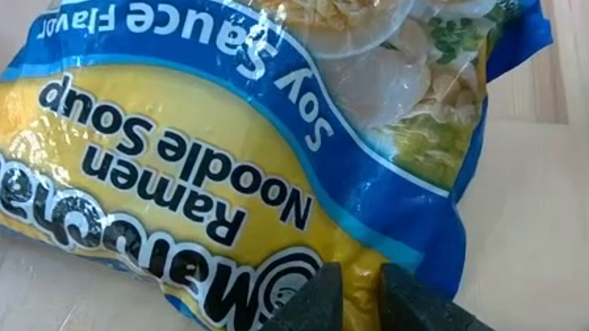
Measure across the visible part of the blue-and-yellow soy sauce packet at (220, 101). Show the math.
Real size ≈ 10.7 cm
Opposite edges: (34, 21), (455, 203)
Apparent size = √((455 - 34)² + (203 - 21)²) = 459 px
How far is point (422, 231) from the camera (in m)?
0.099
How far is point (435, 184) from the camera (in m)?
0.099
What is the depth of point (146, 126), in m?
0.087
